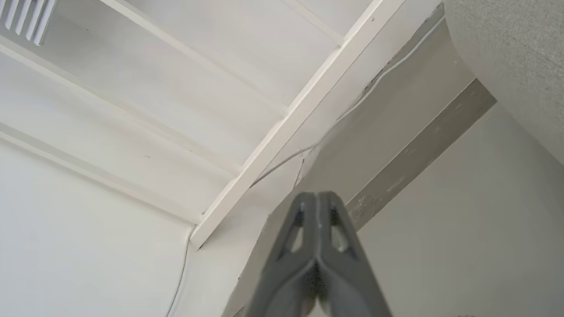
more distant of the surface at (271, 57) / the surface at (550, 84) = the surface at (271, 57)
the surface at (543, 309) or the surface at (297, 82) nearer camera = the surface at (543, 309)
distance camera to the surface at (531, 162) = 549mm
